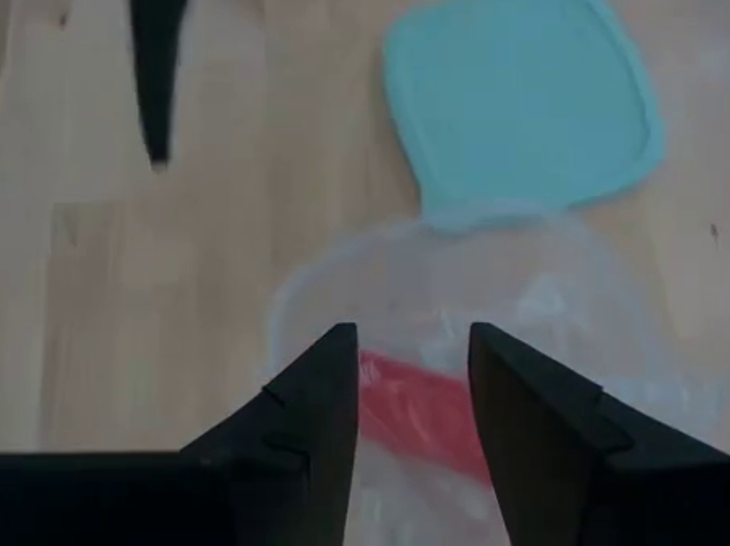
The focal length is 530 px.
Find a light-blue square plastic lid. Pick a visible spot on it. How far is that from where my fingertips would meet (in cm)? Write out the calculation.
Where the fingertips would meet: at (416, 346), depth ≈ 10.9 cm
Light-blue square plastic lid: at (524, 107), depth ≈ 33.1 cm
Ahead = object depth - fingertip depth = 33.1 - 10.9 = 22.2 cm
Right of the fingertips ≈ 9.0 cm
Down from the fingertips ≈ -11.3 cm
Straight-line distance = √(ahead² + right² + down²) = √(22.2² + 9.0² + (-11.3)²) = 26.5 cm
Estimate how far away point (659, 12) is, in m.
0.353
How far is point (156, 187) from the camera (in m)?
0.320
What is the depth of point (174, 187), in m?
0.320
